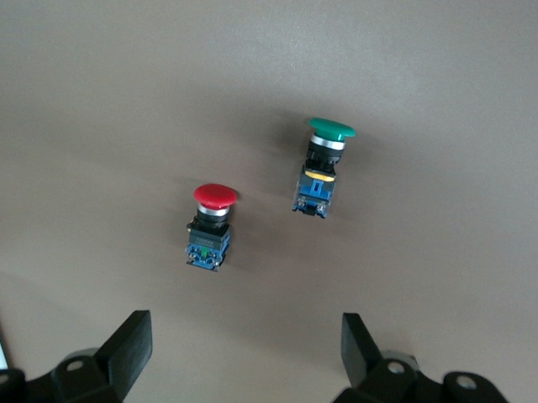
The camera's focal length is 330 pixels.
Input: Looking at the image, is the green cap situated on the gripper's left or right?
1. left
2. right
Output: 2
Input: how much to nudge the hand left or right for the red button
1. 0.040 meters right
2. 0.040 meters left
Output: 2
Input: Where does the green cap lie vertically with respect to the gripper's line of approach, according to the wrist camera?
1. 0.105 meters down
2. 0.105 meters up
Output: 2
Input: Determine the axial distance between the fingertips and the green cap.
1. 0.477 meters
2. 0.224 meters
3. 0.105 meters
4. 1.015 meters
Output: 3
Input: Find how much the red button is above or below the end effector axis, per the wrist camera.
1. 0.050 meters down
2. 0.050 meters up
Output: 2
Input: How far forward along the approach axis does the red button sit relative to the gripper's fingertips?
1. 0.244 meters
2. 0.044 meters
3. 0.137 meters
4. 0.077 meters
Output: 3
